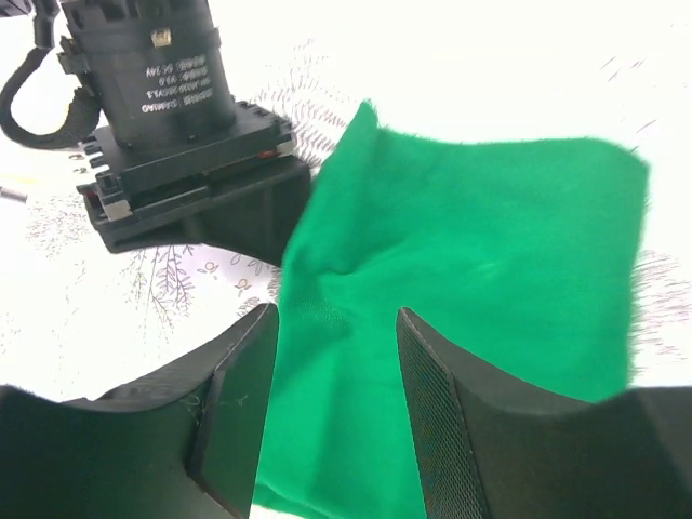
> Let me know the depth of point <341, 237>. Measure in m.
The camera is 0.227 m from point <341, 237>.
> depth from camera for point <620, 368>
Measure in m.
About 0.205 m.
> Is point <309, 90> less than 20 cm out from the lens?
nope
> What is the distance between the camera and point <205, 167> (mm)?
It's roughly 181 mm from the lens.
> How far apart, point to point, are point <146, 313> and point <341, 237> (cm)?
That's roughly 16.0 cm.
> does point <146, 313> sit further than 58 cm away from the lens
nope
